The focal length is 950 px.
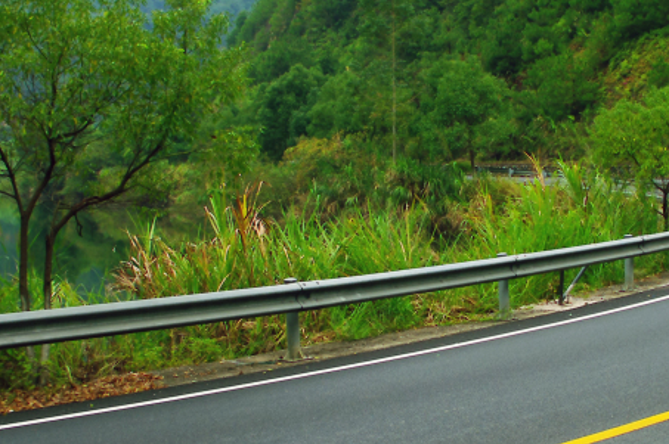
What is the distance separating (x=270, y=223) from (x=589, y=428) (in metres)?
7.18

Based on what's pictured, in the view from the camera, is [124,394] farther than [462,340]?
No

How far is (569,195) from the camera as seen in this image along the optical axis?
19.3m

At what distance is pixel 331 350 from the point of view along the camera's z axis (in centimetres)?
1015

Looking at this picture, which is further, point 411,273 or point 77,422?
point 411,273

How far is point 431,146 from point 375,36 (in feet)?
30.4

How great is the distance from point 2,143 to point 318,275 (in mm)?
3991

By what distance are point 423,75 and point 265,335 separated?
57463 mm

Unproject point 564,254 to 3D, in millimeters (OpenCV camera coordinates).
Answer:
(3164, 446, 12794)

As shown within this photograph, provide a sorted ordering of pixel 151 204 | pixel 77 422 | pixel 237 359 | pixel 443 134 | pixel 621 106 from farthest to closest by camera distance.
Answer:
pixel 443 134 > pixel 621 106 > pixel 151 204 > pixel 237 359 > pixel 77 422

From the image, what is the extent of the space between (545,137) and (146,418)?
70565 mm

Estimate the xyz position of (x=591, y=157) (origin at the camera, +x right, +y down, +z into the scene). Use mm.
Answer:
(6256, -1579, 22696)

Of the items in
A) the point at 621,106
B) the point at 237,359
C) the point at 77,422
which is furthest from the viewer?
the point at 621,106

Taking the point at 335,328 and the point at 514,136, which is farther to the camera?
the point at 514,136

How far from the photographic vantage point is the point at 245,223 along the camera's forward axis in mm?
12034

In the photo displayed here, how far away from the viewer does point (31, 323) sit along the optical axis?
8.15 meters

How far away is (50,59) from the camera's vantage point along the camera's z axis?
10311 millimetres

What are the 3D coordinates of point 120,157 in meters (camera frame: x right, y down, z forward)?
(-2.56, -0.78, 11.64)

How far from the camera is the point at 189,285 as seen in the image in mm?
11422

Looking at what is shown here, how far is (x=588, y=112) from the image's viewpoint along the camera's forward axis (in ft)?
248

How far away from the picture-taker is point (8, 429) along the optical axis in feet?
23.2

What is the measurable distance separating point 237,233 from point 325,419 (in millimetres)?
5364

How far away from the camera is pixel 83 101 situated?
1063cm
